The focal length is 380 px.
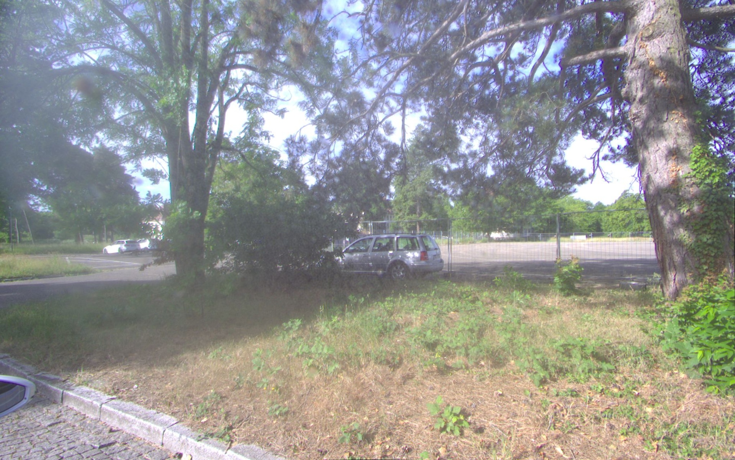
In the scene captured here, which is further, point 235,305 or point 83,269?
point 83,269

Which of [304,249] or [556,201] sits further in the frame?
[556,201]

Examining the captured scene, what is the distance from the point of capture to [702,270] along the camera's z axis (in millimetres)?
4359

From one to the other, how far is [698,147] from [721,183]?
487mm

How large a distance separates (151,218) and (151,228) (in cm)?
22

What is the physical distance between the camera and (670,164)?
4673mm

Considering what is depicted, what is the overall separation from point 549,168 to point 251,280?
8.91 meters

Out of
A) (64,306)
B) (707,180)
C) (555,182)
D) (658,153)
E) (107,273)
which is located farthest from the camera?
(107,273)

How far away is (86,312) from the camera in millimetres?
6084

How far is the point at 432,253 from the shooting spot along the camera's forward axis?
11.2 meters

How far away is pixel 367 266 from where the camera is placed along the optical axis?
11.8 meters

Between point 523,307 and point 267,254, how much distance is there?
571 centimetres

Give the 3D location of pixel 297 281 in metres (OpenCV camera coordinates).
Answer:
(-1.81, 1.10, 9.68)

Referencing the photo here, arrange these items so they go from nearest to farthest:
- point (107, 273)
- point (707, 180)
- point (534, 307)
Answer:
1. point (707, 180)
2. point (534, 307)
3. point (107, 273)

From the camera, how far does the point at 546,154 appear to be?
35.3ft

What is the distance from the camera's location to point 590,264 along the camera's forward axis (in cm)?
1803

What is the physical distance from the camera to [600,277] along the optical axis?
40.5ft

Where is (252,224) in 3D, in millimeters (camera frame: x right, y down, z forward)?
(-2658, -273, 8657)

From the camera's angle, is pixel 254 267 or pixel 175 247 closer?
pixel 175 247

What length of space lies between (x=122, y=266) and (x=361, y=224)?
1745 cm

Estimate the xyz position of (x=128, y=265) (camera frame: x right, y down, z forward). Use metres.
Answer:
(-13.53, 1.52, 21.27)

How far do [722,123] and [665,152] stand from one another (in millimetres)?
6766

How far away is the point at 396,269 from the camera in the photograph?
446 inches
